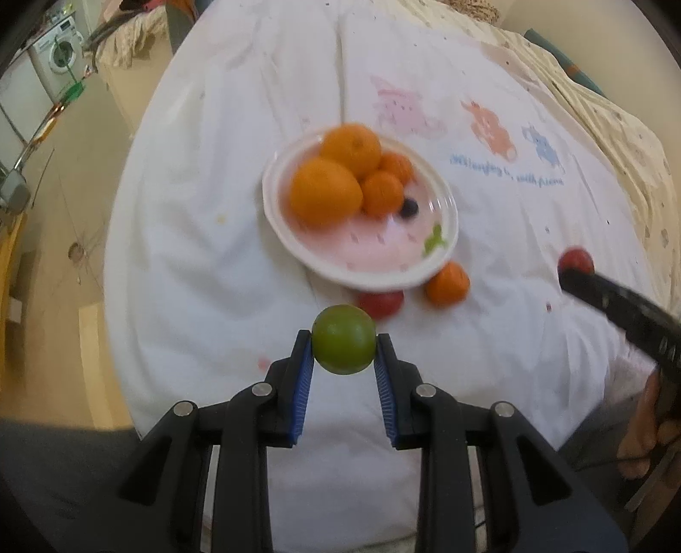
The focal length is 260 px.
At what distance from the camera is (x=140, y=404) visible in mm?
153

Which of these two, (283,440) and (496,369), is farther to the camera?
(496,369)

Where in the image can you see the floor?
(70,203)

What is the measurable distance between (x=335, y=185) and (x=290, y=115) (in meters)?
0.15

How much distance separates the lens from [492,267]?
0.871 ft

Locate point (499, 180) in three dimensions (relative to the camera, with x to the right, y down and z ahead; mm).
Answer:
(233, -140, 317)

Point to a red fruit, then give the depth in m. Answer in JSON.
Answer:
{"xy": [380, 303], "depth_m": 0.214}

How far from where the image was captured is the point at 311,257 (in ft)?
0.69

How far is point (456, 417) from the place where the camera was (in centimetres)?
6.3

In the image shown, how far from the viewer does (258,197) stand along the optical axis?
226 mm

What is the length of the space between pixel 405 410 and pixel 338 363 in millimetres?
42

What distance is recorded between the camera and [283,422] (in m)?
0.07

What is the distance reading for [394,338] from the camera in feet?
0.73

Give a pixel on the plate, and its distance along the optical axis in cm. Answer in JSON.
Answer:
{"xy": [443, 199], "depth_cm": 27.0}

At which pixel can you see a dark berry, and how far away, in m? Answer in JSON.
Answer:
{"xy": [410, 207], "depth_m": 0.266}

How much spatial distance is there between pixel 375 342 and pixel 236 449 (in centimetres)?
7.6

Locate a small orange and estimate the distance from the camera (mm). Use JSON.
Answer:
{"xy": [446, 284], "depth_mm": 224}

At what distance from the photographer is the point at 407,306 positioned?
0.776 ft

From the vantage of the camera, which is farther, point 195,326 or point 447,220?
point 447,220

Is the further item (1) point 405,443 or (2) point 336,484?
(2) point 336,484

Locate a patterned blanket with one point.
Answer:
(620, 123)

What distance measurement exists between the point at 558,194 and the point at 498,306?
0.29 metres

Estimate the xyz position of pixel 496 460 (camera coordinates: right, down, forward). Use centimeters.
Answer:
(4.0, 4.8, 4.7)
